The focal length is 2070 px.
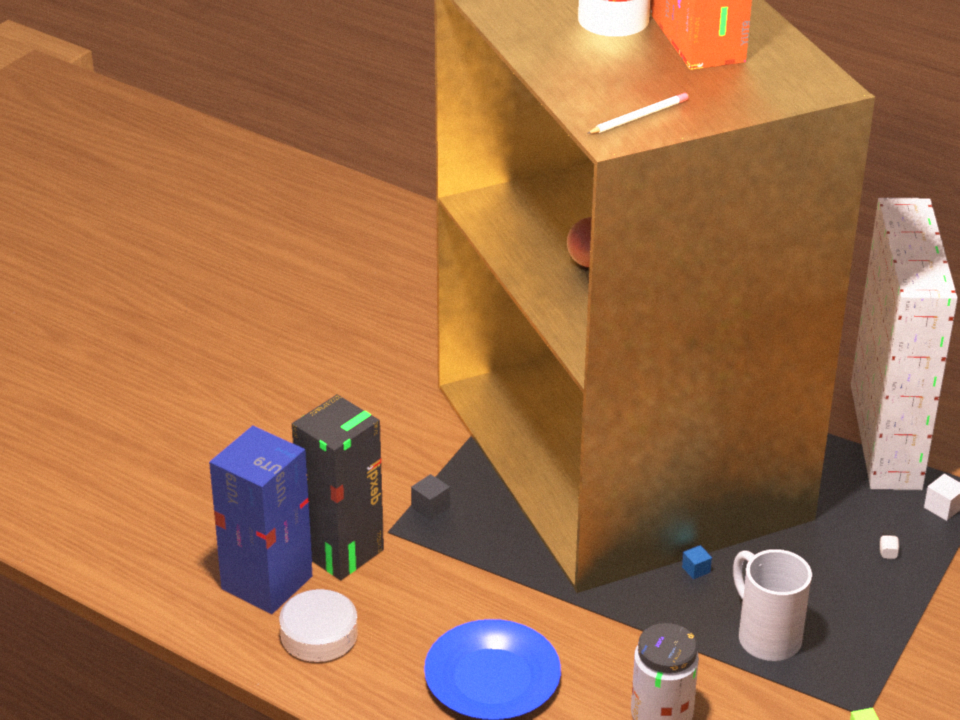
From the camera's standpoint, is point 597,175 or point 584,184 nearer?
point 597,175

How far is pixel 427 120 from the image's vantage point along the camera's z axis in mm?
4414

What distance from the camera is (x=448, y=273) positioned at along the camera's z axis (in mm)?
2535

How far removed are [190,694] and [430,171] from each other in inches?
58.73

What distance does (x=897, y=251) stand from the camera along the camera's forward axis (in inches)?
93.92

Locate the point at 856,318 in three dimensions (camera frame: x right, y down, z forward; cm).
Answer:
(70.3, -7.8, 386.4)

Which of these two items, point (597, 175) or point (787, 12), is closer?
point (597, 175)

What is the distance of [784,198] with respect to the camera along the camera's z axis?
6.968 feet

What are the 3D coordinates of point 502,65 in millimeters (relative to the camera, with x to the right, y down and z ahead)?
(26, -340, 2388)

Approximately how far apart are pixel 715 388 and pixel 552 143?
0.41m

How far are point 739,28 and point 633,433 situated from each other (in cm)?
44.6

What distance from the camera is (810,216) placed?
2.15m

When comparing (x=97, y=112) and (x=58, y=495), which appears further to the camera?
(x=97, y=112)

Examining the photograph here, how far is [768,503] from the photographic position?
7.857ft

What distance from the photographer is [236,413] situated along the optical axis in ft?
8.54

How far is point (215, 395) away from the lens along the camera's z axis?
2.63 m

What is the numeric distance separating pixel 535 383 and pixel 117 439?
53.0 centimetres
